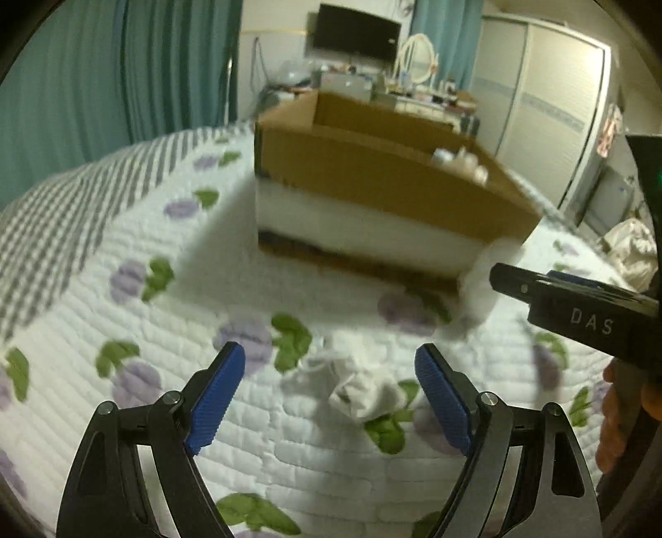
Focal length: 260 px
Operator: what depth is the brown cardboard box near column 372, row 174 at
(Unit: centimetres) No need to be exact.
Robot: 14 centimetres
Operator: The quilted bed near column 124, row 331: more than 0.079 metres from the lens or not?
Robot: Yes
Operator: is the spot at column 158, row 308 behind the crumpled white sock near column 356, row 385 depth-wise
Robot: Yes
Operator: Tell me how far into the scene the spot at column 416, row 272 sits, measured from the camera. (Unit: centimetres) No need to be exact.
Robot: 20 centimetres
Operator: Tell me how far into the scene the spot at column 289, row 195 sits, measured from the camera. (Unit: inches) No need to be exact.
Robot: 6 inches
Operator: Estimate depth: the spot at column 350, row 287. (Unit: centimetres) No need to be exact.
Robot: 20 centimetres
